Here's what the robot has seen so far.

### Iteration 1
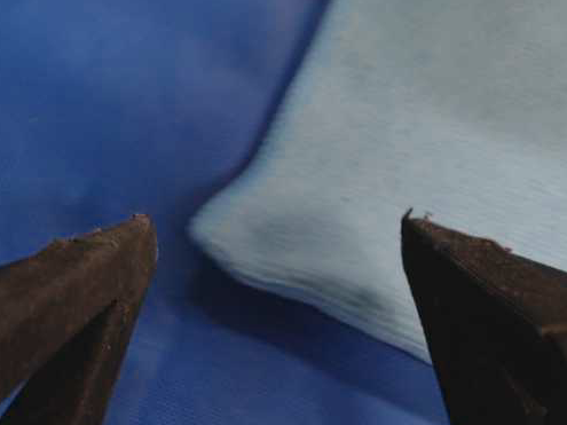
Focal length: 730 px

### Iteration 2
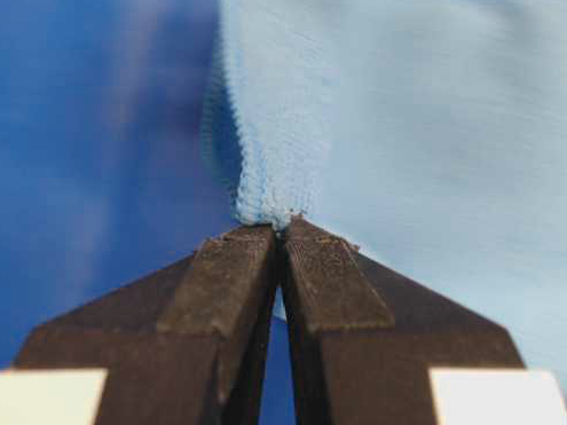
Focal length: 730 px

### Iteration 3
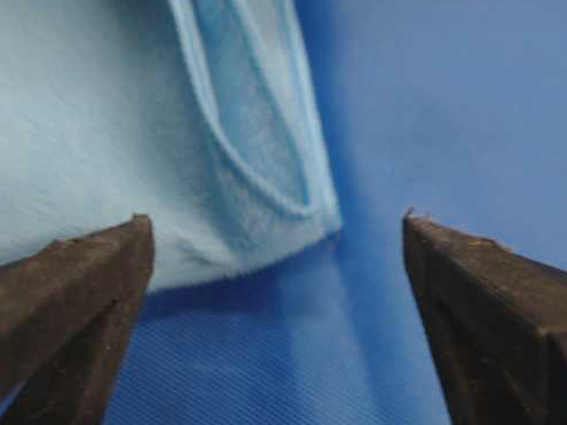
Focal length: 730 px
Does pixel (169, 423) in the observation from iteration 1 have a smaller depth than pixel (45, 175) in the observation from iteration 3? yes
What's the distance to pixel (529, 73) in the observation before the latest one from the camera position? ~10.3 in
